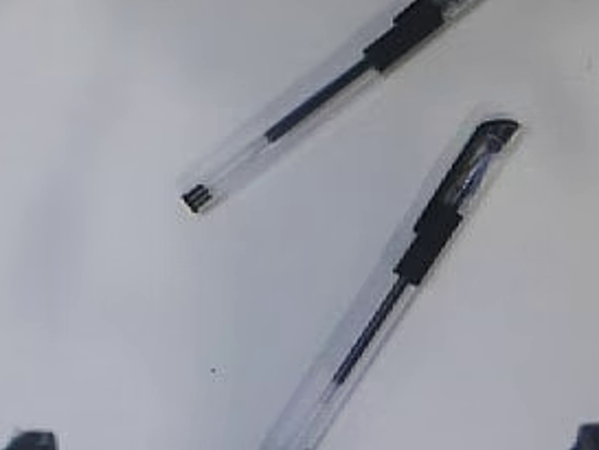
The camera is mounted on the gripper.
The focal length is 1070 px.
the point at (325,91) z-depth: 38.3 centimetres
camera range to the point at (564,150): 38.4 centimetres
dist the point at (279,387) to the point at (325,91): 10.6 centimetres
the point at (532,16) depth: 38.9 centimetres
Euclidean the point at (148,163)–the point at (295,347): 8.4 centimetres
